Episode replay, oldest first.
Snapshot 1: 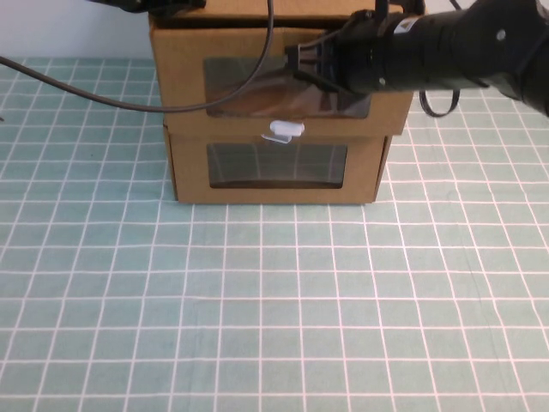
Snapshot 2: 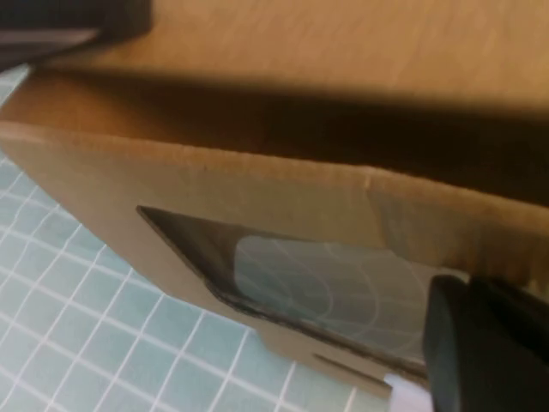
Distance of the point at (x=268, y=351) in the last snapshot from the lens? 41.3 cm
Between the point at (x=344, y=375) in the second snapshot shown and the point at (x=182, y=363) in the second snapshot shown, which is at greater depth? the point at (x=182, y=363) in the second snapshot shown
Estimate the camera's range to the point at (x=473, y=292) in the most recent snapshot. 9.6 cm
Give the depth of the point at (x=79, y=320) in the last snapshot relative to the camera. 50.3 cm
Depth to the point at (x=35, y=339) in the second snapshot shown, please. 50.9 cm
